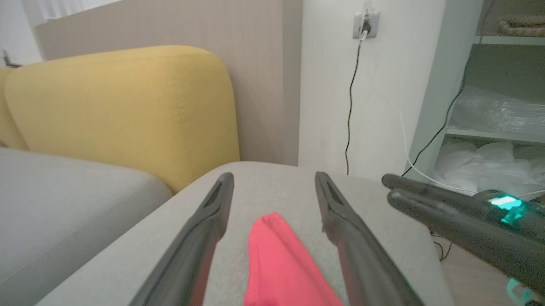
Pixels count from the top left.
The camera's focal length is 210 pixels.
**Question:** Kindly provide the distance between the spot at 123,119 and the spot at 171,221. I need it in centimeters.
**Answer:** 44.8 centimeters

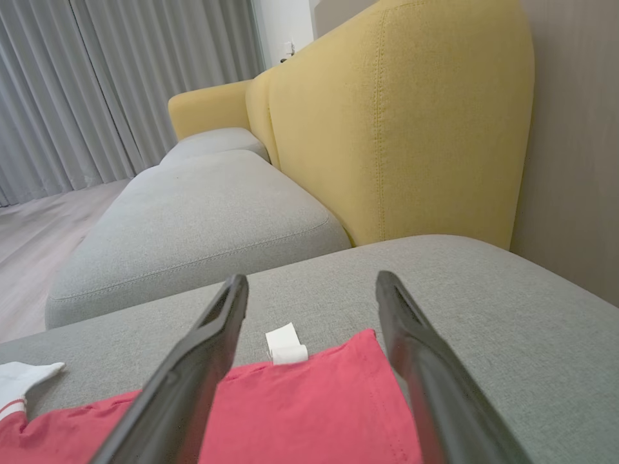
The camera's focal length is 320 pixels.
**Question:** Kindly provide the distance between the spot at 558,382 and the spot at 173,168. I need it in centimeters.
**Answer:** 121.8 centimeters

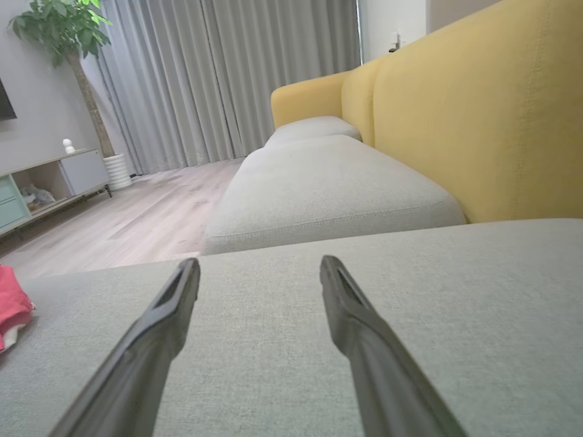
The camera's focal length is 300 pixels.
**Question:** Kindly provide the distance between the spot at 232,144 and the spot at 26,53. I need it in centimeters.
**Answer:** 211.1 centimeters

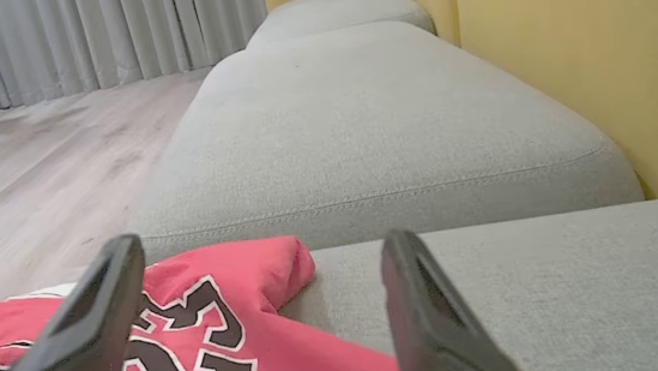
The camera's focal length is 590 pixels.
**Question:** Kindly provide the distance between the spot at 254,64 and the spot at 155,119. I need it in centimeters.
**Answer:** 147.7 centimeters

